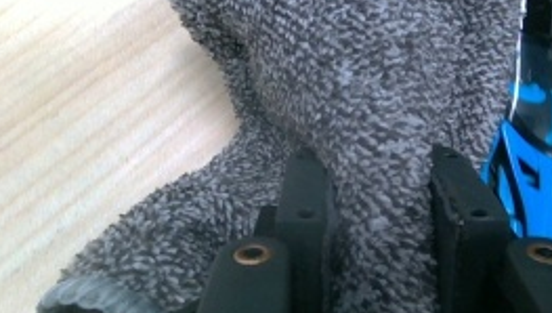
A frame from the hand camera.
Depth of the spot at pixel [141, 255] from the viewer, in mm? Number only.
89

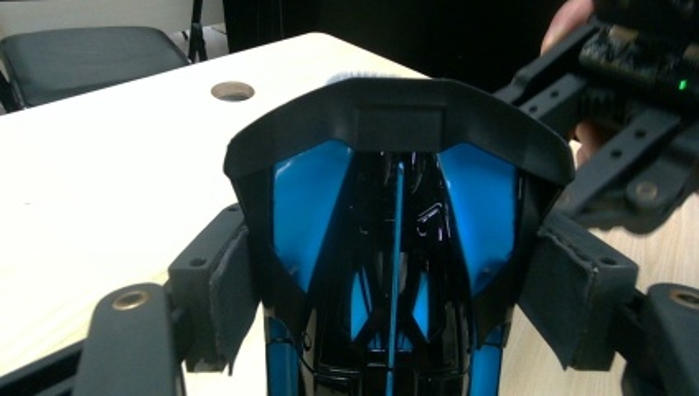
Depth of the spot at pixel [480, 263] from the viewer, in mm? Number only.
73

